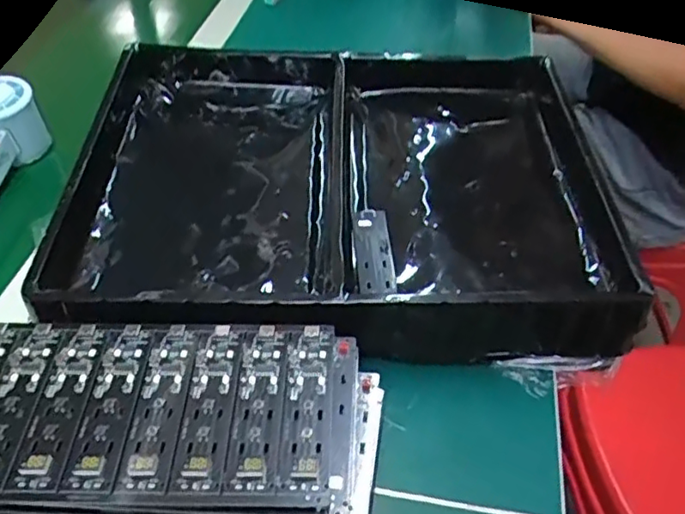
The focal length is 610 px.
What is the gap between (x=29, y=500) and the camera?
0.28 m

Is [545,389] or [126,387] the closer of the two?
[126,387]

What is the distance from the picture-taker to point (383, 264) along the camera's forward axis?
40.1 cm

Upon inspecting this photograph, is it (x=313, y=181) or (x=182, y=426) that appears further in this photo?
(x=313, y=181)

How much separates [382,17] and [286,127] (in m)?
0.44

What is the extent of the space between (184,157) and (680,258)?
2.300ft

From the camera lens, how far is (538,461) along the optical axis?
0.36 metres

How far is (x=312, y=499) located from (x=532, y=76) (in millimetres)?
410

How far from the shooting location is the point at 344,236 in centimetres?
42.3

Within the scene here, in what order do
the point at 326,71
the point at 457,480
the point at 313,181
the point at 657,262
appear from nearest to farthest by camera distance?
1. the point at 457,480
2. the point at 313,181
3. the point at 326,71
4. the point at 657,262

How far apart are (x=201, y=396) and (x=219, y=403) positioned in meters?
0.01

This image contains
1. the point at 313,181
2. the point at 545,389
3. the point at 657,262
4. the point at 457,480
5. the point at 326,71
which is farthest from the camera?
the point at 657,262

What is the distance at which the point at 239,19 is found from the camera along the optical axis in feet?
2.51

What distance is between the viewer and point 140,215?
1.451ft

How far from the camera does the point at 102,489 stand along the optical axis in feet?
0.91

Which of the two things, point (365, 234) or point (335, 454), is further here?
point (365, 234)

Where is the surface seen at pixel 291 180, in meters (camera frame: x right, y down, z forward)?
(-0.039, -0.059, 0.468)

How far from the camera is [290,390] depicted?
31.5 centimetres

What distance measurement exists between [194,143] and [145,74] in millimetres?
92

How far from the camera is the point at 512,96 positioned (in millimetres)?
545

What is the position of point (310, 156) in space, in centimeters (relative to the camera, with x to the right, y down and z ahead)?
(-2.5, -7.9, 48.3)

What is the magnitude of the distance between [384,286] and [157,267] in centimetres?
15.1

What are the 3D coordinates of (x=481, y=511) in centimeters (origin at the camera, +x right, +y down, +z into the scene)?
(7.6, 13.9, 33.3)
